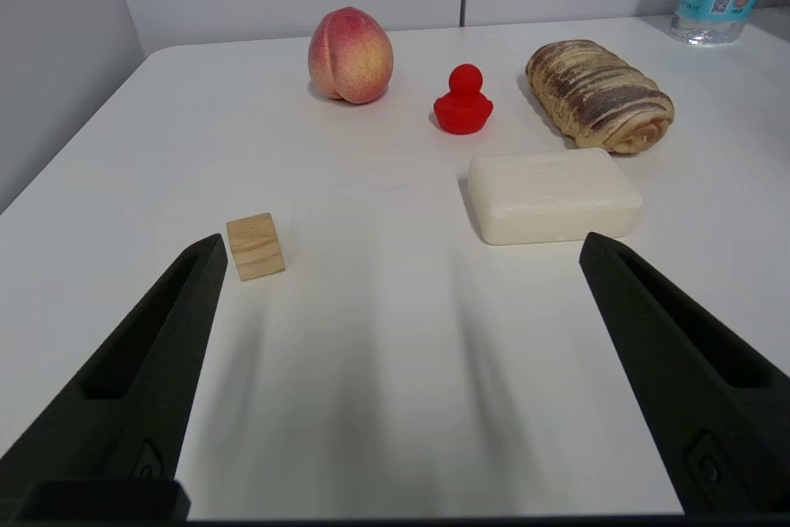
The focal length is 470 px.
After turning the printed photo 180 degrees, which side of the small wood cube at pixel (254, 249) is the white soap bar on, left or right?

Left

Is `depth(the small wood cube at pixel (254, 249)) - depth(the peach)` negative or positive?

Negative

After img = np.fliplr(img), which side of the small wood cube at pixel (254, 249) is the white soap bar on, left or right?

Left

Would the white soap bar need a longer hook than the peach to pull it in to the camera?

No

